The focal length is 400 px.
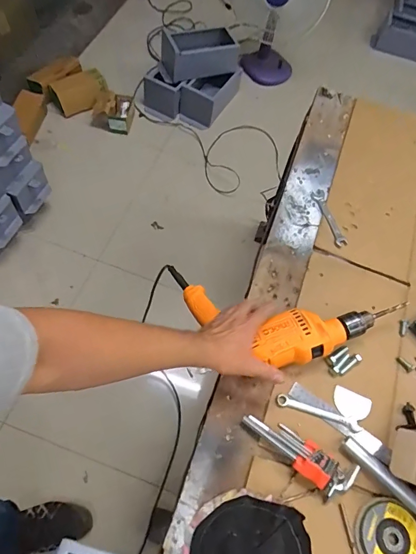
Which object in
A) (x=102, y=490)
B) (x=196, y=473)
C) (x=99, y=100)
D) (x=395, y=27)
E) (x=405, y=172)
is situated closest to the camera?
(x=196, y=473)

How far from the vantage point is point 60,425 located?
3.788ft

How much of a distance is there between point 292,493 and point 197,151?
1.353 metres

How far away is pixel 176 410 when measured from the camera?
1209 millimetres

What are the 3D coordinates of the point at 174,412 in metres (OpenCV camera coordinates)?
(-0.100, 0.410, 1.206)

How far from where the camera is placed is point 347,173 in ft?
2.825

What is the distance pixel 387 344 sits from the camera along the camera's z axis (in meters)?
0.693

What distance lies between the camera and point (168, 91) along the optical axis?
162.1 centimetres

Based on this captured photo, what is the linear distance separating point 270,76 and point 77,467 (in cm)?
185.5

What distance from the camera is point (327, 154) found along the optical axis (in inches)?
34.74

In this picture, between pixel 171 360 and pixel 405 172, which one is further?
pixel 405 172

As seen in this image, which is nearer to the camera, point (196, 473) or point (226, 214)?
point (196, 473)

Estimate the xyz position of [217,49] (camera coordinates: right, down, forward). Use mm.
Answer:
(36, -907, 1594)

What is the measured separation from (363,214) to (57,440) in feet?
3.322

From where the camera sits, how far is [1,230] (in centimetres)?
123.5

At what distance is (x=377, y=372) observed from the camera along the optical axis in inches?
26.30

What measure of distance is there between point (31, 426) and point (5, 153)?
785mm

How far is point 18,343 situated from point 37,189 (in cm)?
117.7

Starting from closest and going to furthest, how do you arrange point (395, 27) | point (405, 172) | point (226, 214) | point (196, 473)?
point (196, 473), point (405, 172), point (226, 214), point (395, 27)

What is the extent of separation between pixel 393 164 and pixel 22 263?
3.801ft

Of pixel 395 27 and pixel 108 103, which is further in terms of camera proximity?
pixel 395 27

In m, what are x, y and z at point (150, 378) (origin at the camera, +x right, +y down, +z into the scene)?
(-0.175, 0.311, 1.224)

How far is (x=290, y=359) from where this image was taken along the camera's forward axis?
61.1cm
